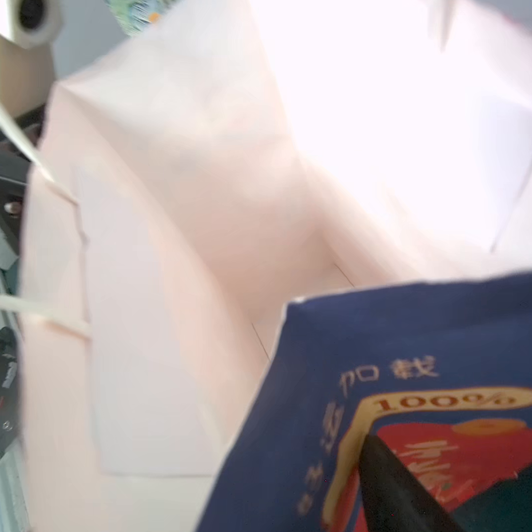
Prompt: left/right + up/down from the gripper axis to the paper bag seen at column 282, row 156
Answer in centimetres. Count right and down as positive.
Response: 2.7, -4.9

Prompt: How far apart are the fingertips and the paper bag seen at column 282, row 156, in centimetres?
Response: 17.6

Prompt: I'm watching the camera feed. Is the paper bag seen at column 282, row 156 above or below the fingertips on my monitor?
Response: above

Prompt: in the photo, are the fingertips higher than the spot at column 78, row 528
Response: yes

